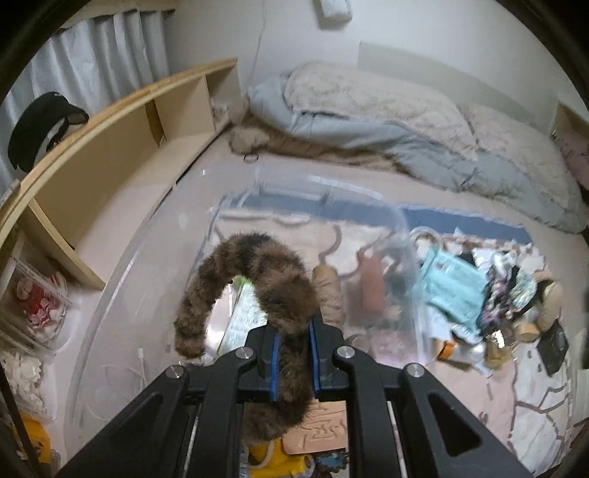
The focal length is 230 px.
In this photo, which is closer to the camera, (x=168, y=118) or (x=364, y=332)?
(x=364, y=332)

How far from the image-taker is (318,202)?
11.02 inches

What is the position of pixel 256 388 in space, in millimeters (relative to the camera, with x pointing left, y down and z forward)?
(12, 46, 66)

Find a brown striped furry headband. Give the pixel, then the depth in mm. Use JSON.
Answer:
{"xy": [258, 272], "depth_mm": 111}

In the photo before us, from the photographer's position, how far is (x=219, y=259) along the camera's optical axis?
13.1 centimetres

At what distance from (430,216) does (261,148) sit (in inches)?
21.05

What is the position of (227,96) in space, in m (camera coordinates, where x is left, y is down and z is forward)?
(0.321, -0.767, 0.891)

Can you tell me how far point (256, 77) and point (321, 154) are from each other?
599mm

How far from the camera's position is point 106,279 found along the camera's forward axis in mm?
350

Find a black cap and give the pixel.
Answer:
(41, 125)

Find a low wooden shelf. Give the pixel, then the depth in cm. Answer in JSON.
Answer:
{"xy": [110, 147], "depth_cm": 49.3}

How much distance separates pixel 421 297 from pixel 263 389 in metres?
0.16

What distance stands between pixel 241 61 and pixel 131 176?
2.336 feet

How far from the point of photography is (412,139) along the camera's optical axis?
549 mm

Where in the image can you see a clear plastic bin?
[401, 224]

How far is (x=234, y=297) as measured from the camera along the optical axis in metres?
0.36

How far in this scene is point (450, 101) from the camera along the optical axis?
550mm

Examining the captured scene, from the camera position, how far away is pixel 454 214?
0.49 m

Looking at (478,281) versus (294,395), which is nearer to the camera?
(294,395)

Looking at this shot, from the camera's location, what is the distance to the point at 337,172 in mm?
622

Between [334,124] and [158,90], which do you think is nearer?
[158,90]
